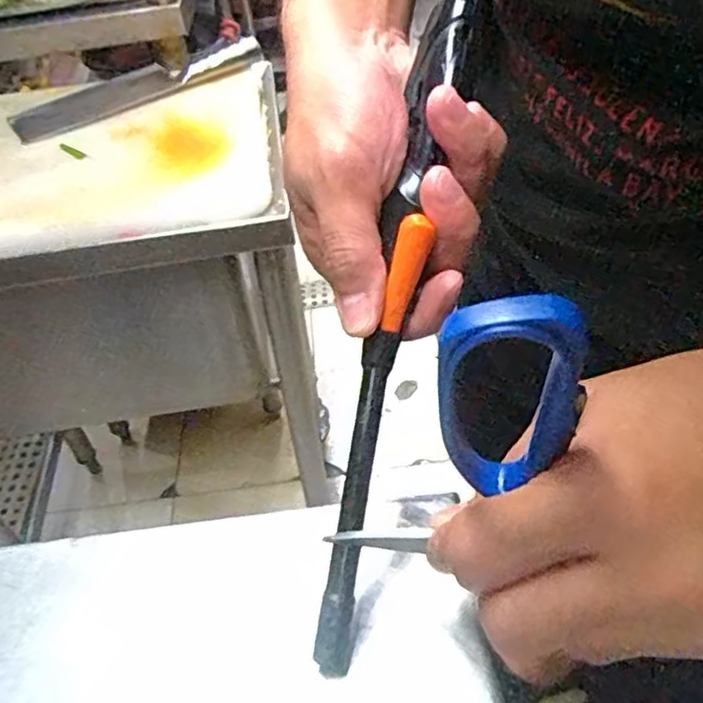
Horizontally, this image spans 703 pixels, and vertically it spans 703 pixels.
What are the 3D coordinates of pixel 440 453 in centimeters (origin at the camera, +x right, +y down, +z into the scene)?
(18.2, 20.8, 134.3)

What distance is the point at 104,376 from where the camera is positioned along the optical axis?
2.613 feet

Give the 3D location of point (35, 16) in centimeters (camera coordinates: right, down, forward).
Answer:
(-41.5, -44.2, 86.8)

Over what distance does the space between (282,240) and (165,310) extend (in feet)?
0.586

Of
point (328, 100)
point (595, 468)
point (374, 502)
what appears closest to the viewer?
point (595, 468)

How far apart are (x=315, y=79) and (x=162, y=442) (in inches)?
50.75

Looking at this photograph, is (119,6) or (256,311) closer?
(256,311)

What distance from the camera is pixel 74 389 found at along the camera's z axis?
0.799 metres

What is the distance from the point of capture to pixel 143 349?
778 mm

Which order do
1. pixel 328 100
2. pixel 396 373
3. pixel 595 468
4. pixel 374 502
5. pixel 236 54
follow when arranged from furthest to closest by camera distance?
pixel 396 373
pixel 374 502
pixel 236 54
pixel 328 100
pixel 595 468

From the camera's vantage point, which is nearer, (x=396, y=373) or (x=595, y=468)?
(x=595, y=468)

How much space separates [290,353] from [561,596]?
624 millimetres

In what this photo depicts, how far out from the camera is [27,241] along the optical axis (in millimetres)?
646

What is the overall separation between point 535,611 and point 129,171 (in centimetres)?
65.8

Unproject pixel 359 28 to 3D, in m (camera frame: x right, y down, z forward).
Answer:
(0.003, -0.133, 0.271)

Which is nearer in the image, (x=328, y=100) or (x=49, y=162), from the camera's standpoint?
(x=328, y=100)

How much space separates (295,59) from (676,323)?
7.36 inches

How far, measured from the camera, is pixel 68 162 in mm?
720

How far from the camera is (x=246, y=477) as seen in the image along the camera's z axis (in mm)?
1352

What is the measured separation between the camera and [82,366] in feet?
2.557

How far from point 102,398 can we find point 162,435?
0.654 meters

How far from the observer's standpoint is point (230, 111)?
82.2 centimetres

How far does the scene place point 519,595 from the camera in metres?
0.182
